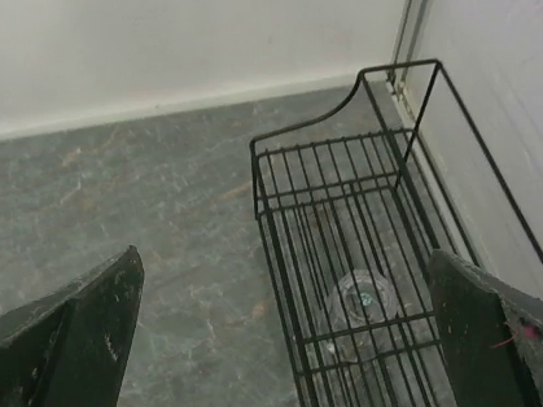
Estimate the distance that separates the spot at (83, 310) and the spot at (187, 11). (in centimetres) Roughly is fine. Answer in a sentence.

The spot at (187, 11) lies at a distance from the spot at (83, 310) of about 63 cm.

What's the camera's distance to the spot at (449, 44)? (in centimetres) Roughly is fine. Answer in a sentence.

The distance from the camera to the spot at (449, 44) comes out to 68 cm.

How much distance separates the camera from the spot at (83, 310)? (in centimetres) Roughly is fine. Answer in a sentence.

The camera is separated from the spot at (83, 310) by 11 cm.

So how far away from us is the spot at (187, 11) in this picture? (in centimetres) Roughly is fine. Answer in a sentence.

Relative to the camera, the spot at (187, 11) sits at a depth of 67 cm.

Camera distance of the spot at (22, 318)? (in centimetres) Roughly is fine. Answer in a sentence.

From the viewpoint of this photo, the spot at (22, 318) is 10 cm away.

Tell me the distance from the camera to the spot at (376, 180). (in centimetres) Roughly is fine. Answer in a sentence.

Relative to the camera, the spot at (376, 180) sits at a depth of 69 cm.

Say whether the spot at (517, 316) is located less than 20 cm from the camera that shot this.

yes

